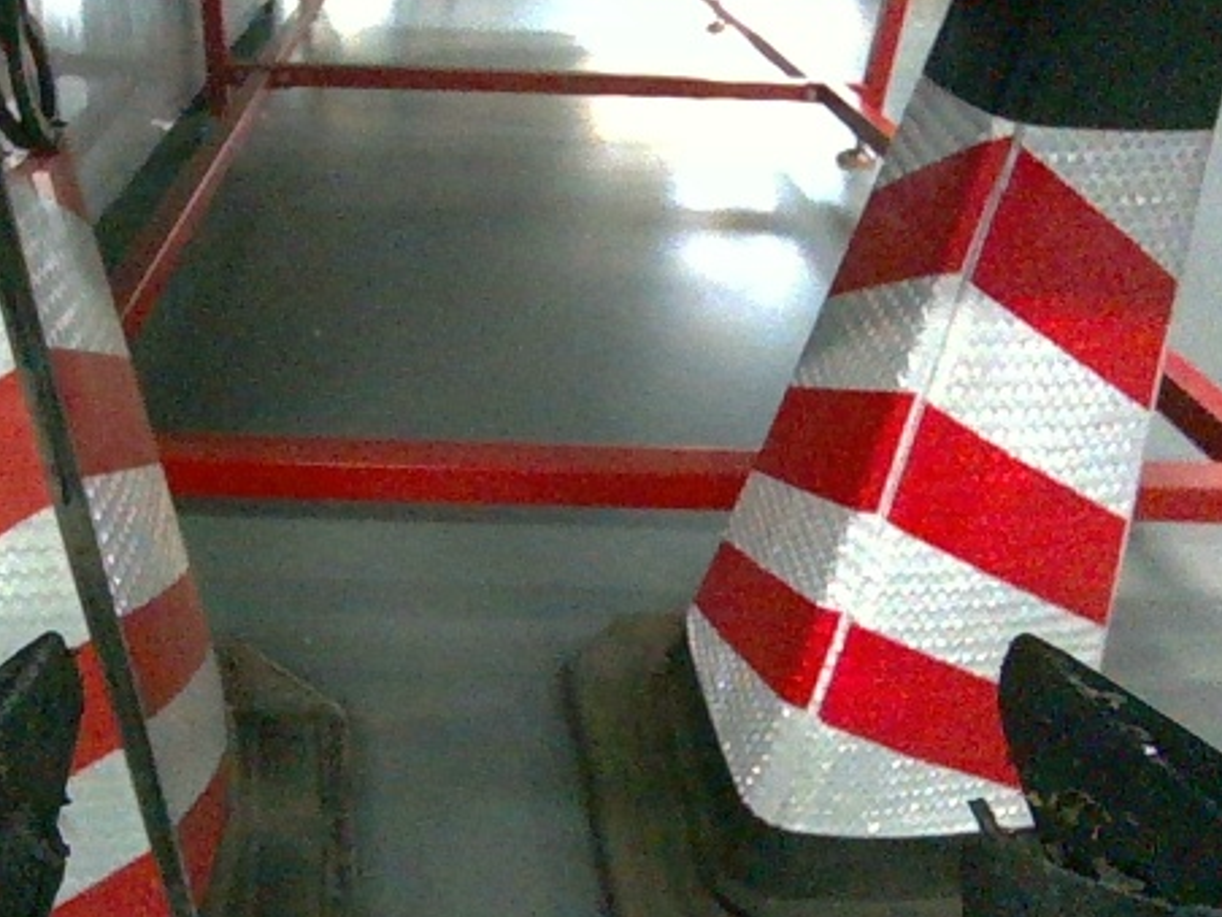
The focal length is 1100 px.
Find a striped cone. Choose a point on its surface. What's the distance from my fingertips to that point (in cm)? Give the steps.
Where the fingertips would meet: at (548, 684), depth ~ 10.0 cm
Striped cone: at (942, 490), depth ~ 56.7 cm
Ahead = object depth - fingertip depth = 56.7 - 10.0 = 46.7 cm
Right of the fingertips ~ 24.5 cm
Down from the fingertips ~ 0.5 cm
Straight-line distance = sqrt(ahead**2 + right**2 + down**2) = sqrt(46.7**2 + 24.5**2 + 0.5**2) = 52.7 cm
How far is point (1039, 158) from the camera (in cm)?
50.0
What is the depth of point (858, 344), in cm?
60.2
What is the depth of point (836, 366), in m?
0.62
